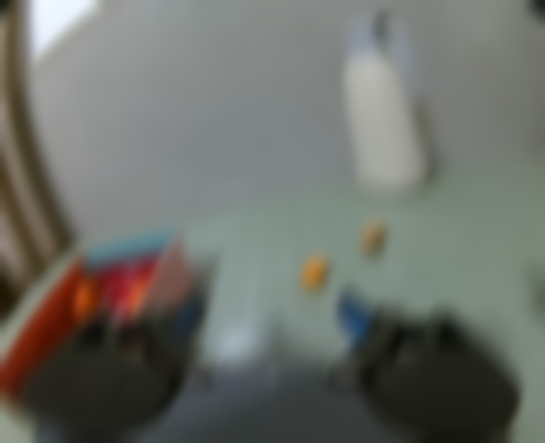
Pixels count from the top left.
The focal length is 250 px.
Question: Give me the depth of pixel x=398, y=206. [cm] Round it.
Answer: Looks like 33 centimeters.

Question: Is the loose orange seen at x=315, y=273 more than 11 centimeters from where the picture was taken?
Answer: yes

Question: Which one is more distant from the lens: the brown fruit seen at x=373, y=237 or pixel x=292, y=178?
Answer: My answer is pixel x=292, y=178.

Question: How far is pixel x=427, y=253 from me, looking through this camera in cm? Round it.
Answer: About 23 centimeters from the camera.

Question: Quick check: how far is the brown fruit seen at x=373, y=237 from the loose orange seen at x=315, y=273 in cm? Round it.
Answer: Approximately 8 centimeters.

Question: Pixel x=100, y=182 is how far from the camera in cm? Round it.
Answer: It's about 51 centimeters away.

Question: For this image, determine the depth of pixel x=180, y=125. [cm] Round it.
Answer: Estimated at 45 centimeters.

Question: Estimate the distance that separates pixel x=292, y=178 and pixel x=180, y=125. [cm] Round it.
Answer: 25 centimeters

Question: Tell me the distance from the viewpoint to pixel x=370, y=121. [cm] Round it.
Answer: The depth is 32 centimeters.

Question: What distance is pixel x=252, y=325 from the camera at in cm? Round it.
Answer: The depth is 21 centimeters.

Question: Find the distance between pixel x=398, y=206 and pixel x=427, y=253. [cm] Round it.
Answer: Straight line: 12 centimeters.

